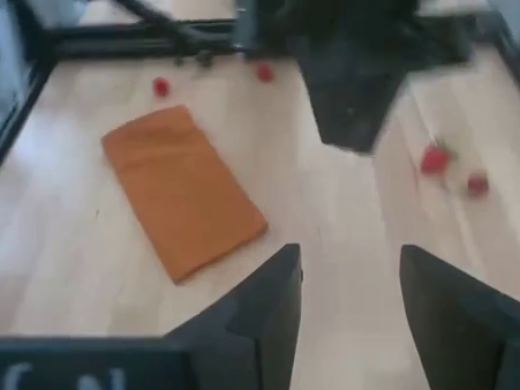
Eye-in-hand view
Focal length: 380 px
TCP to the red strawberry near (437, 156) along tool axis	34.2 cm
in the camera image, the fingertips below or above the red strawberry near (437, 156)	below
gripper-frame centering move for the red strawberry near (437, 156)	right: 14.0 cm, then down: 4.5 cm
